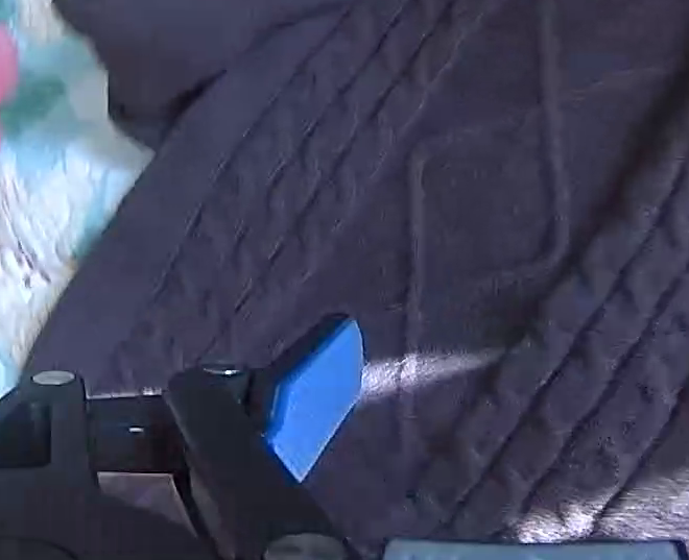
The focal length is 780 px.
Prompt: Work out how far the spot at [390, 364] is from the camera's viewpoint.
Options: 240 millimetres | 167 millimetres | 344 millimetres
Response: 344 millimetres

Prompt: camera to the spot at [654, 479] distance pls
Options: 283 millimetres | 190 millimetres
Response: 283 millimetres

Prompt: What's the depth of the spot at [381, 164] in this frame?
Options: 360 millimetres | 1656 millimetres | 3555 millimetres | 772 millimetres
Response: 360 millimetres

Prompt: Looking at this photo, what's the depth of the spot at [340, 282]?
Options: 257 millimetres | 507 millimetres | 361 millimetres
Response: 361 millimetres

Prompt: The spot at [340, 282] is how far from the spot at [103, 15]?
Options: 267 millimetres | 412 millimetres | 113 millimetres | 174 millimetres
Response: 174 millimetres

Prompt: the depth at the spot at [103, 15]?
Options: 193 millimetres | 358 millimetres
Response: 358 millimetres

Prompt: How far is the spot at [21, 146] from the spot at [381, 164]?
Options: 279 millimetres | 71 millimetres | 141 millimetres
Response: 279 millimetres

